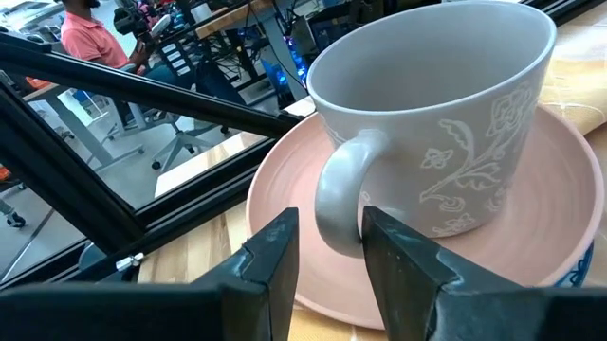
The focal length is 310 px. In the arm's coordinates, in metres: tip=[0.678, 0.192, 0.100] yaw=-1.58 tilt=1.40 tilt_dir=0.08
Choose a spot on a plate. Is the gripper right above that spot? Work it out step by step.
Plate: at (529, 245)
Where the gripper would land: (376, 303)
Error right in the picture ~ 0.072 m
Error up in the picture ~ 0.016 m
Picture right, in the arm's axes = (cos(yaw), sin(yaw)) = (cos(-1.58), sin(-1.58)) = (-0.009, -1.000)
Picture up, in the arm's axes = (-sin(yaw), cos(yaw)) = (1.000, -0.009)
Move = error right * picture right + error up * picture up = 0.072 * (-0.009, -1.000) + 0.016 * (1.000, -0.009) = (0.015, -0.072) m
New position = tip + move = (0.678, 0.192) + (0.015, -0.072) = (0.693, 0.120) m
Distance to move = sqrt(0.015**2 + (-0.072)**2) = 0.074 m
Lined up (within 0.02 m)? 0.074 >= 0.02, so no
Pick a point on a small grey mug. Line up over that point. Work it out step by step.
Small grey mug: at (424, 83)
Where the gripper would land: (376, 303)
Error right in the picture ~ 0.060 m
Error up in the picture ~ 0.076 m
Picture right, in the arm's axes = (cos(yaw), sin(yaw)) = (cos(-1.58), sin(-1.58)) = (-0.009, -1.000)
Picture up, in the arm's axes = (-sin(yaw), cos(yaw)) = (1.000, -0.009)
Move = error right * picture right + error up * picture up = 0.060 * (-0.009, -1.000) + 0.076 * (1.000, -0.009) = (0.075, -0.061) m
New position = tip + move = (0.678, 0.192) + (0.075, -0.061) = (0.753, 0.131) m
Distance to move = sqrt(0.075**2 + (-0.061)**2) = 0.097 m
Already lined up (within 0.02 m)? 0.097 >= 0.02, so no
